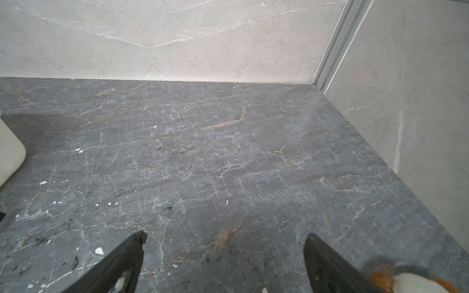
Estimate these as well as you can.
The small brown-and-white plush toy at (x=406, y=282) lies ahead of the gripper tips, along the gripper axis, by 1.6 cm.
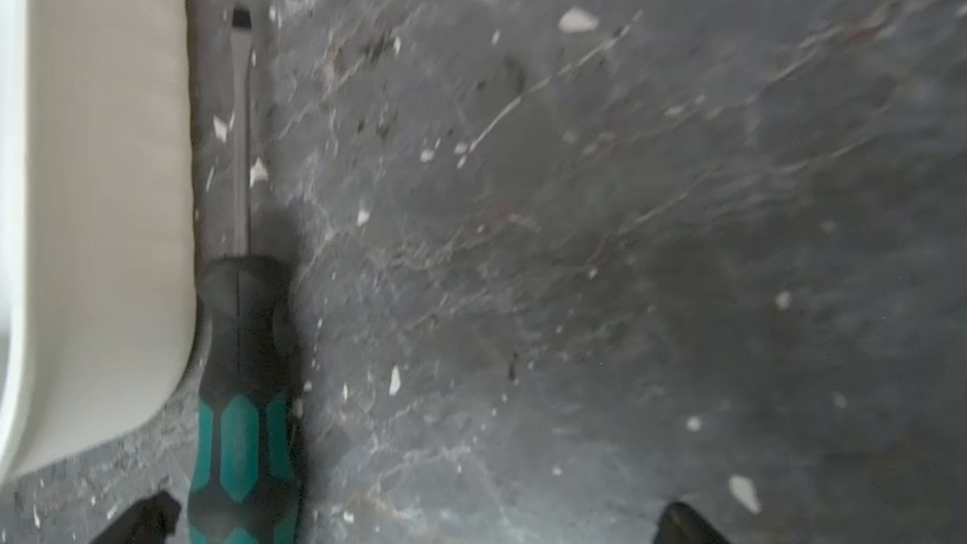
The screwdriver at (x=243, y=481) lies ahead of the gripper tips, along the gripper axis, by 4.2 cm.
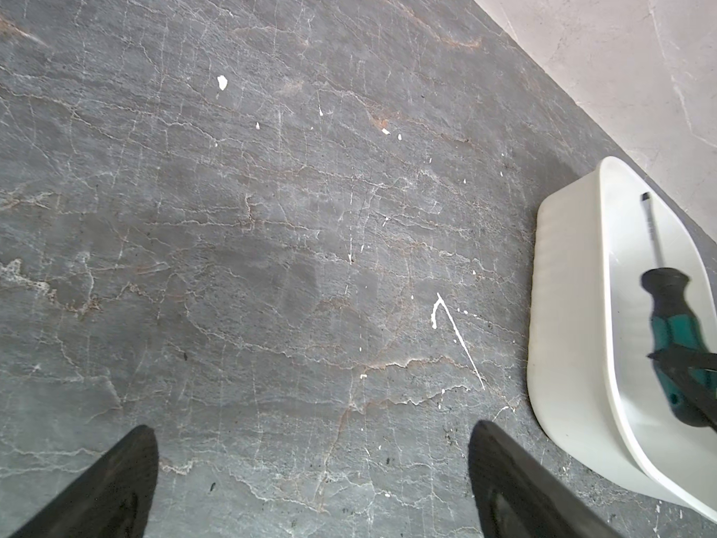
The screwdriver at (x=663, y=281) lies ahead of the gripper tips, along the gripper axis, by 16.0 cm.
